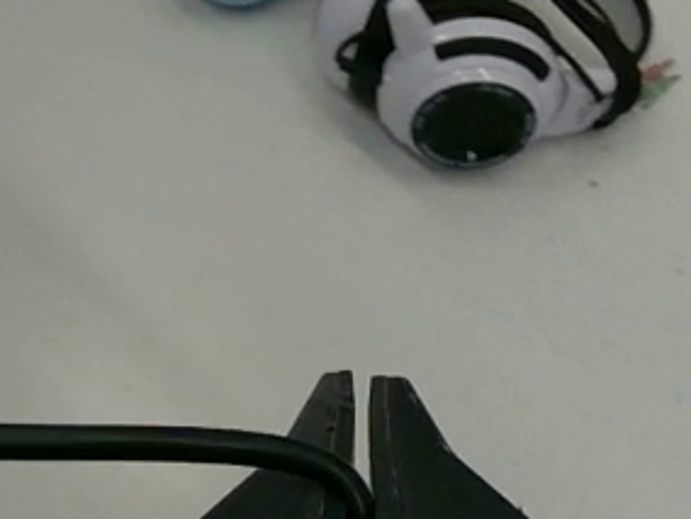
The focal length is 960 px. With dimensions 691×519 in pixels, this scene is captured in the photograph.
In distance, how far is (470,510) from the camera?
0.09m

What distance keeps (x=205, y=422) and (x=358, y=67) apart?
198 mm

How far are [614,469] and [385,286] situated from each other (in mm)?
147

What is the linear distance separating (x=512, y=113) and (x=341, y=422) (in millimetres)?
392

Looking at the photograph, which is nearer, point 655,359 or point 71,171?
point 655,359

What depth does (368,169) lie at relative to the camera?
543 mm

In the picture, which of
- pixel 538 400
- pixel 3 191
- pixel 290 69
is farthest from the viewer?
pixel 290 69

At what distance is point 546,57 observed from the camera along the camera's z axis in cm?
48.4

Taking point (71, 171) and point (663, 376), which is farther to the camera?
point (71, 171)

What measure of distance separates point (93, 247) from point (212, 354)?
8.9 cm

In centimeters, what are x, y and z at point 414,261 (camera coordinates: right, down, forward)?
(3.8, 0.1, 51.6)

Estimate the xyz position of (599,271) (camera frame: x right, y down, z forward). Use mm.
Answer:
(139, 7, 520)

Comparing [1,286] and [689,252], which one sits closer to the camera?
[1,286]

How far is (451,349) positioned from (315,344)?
70 mm

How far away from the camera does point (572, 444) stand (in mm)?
472

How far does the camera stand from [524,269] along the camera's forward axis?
1.701 feet

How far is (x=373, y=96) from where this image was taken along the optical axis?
0.54 meters

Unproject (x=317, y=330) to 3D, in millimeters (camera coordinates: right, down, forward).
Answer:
(-14, 36, 494)

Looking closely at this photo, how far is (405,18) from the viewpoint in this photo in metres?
0.47

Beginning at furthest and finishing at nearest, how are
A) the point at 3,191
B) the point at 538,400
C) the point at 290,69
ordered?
the point at 290,69 → the point at 3,191 → the point at 538,400

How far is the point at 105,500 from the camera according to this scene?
1.466ft

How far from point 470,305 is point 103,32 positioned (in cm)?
27.7

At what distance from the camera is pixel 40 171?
531mm
